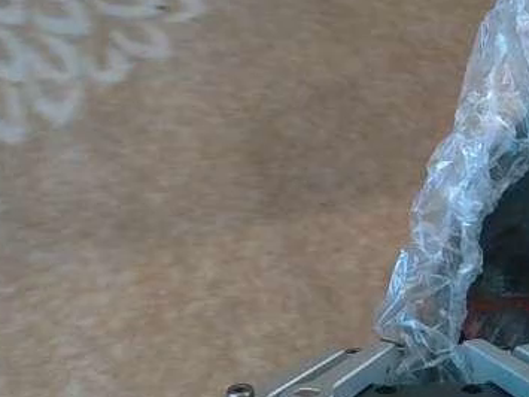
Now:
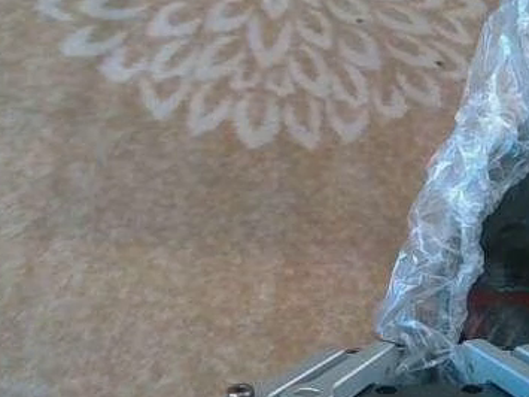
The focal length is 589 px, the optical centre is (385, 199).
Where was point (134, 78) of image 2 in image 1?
out of view
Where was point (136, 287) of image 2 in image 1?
out of view
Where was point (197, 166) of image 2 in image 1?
out of view
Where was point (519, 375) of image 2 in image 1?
moved
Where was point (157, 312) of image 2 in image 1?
out of view
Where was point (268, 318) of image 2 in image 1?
out of view
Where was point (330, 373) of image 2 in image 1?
moved
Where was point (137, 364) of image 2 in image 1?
out of view
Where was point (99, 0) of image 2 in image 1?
out of view
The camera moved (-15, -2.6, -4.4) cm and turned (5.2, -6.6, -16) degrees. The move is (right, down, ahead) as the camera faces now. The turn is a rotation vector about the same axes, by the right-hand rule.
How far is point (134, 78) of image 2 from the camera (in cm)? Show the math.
Same point in image 1: out of view, so can't triangulate
Estimated depth ~ 52.3 cm
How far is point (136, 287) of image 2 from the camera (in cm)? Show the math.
Same point in image 1: out of view, so can't triangulate
Estimated depth ~ 43.9 cm
